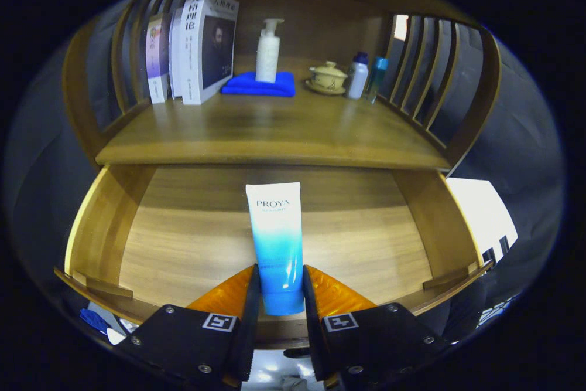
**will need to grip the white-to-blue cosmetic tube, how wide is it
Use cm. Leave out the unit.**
3.4

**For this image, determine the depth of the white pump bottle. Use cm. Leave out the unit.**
27.4

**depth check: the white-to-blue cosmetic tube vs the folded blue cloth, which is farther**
folded blue cloth

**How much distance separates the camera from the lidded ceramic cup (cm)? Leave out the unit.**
31.2

